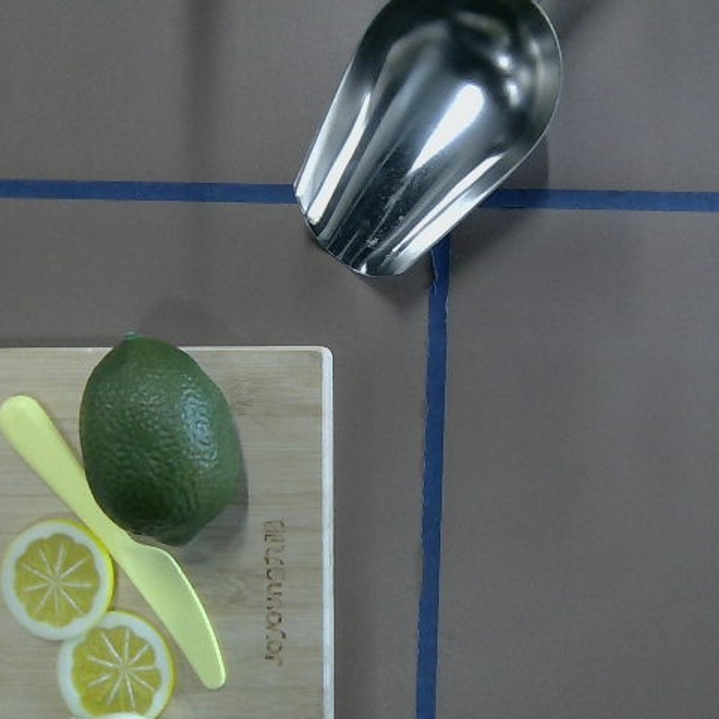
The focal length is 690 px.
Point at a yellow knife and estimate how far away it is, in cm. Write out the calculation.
Position in the image: (27, 427)
Edge pixels: (10, 399), (224, 665)
Span in pixels = √((224 − 10)² + (665 − 399)²) = 341 px
Physical span ≈ 16.9 cm
Depth = focal length × physical span / span in pixels = 690 × 16.9 / 341 = 34.2 cm
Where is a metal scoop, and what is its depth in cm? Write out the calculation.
Position in the image: (444, 104)
Edge pixels: (341, 84), (512, 170)
Span in pixels = √((512 − 341)² + (170 − 84)²) = 191 px
Physical span ≈ 9.2 cm
Depth = focal length × physical span / span in pixels = 690 × 9.2 / 191 = 33.2 cm
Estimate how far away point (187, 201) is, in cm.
36.5
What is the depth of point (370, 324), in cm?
35.9
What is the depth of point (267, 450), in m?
0.34
